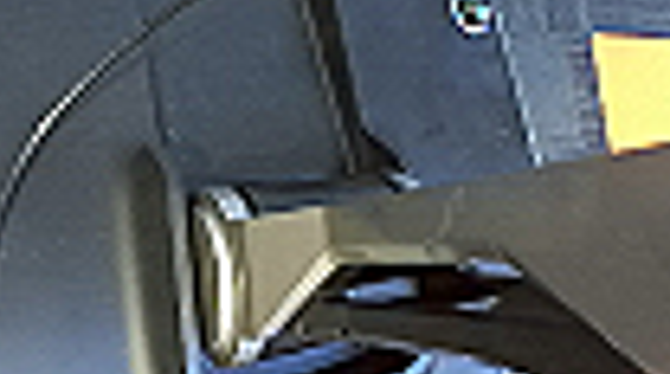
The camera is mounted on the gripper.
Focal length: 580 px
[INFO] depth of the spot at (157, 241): 42.7 centimeters.
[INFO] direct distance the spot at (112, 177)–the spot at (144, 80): 8.4 centimeters.
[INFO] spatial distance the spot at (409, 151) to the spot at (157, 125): 24.3 centimeters.
